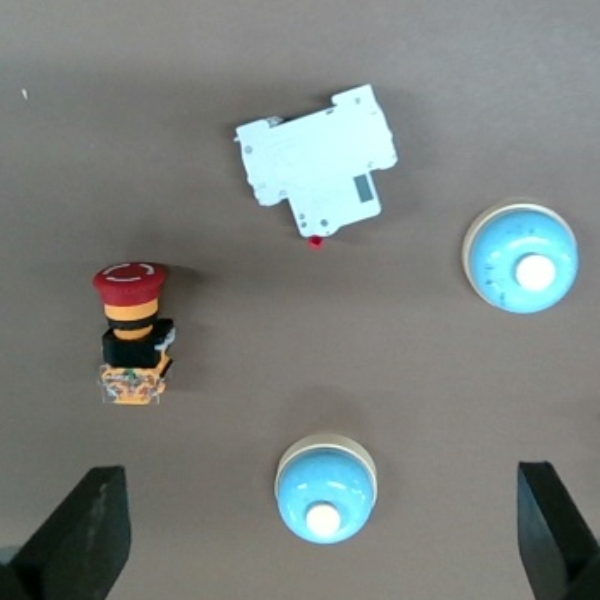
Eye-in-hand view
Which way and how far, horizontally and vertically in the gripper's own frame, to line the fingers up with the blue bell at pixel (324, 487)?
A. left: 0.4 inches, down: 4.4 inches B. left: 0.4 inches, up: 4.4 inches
A. left: 0.4 inches, down: 4.4 inches
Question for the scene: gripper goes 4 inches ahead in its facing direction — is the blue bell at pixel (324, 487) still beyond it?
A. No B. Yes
B. Yes
